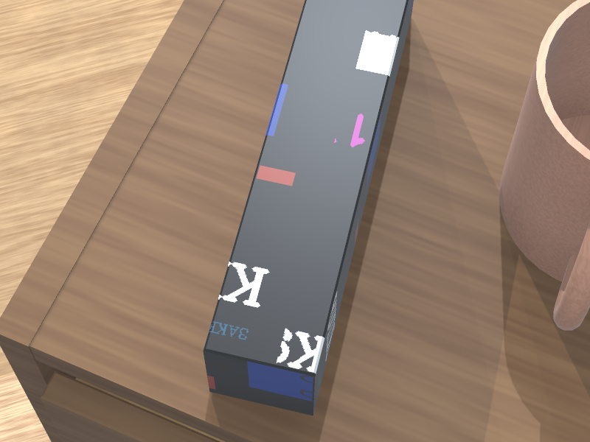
**Question:** Does the gap between the lens and pixel 152,237 exceed 40 inches?
**Answer:** No.

**Question:** What is the true 3D distance from pixel 10,18 to pixel 152,237?
**Answer:** 73.7 inches.

**Question:** does the camera sit more than 50 inches from pixel 470,224
**Answer:** No.

**Question:** Give me the depth of pixel 87,143.
**Answer:** 86.6 inches.

**Question:** does the camera sit more than 60 inches from pixel 10,18
**Answer:** Yes.

